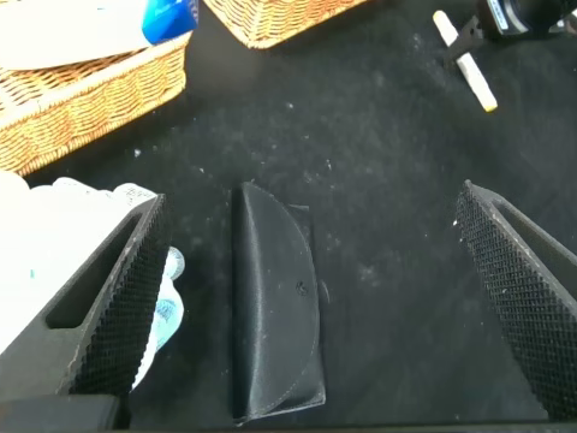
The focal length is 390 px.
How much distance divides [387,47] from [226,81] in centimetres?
21.7

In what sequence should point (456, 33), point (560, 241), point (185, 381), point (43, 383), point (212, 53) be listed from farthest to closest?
point (456, 33), point (560, 241), point (212, 53), point (185, 381), point (43, 383)

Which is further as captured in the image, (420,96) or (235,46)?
(420,96)

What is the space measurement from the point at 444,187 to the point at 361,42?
0.20 meters

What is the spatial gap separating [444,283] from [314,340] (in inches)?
6.09

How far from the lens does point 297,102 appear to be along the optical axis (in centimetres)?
40.5

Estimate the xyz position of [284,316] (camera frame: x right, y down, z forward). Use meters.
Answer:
(-0.003, 0.072, 0.278)

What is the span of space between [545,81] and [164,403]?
0.61 m

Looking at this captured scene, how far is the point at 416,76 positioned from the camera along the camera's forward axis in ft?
1.55

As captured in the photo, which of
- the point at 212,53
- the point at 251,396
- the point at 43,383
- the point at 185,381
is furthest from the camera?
the point at 212,53

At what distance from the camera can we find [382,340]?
327 millimetres

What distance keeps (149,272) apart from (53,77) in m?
0.31

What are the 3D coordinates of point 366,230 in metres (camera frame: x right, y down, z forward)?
(0.073, 0.013, 0.367)

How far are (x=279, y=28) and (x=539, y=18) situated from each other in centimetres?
26.6

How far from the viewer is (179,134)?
1.159 ft

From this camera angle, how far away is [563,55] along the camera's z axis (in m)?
0.57

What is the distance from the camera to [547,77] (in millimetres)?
542

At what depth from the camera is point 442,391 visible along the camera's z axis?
32.4 cm

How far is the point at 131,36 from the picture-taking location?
29.4 cm

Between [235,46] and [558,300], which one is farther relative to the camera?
[235,46]

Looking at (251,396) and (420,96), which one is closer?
(251,396)

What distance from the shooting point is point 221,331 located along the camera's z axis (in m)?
0.29

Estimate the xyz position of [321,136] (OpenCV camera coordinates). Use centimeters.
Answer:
(3.3, -8.1, 39.6)
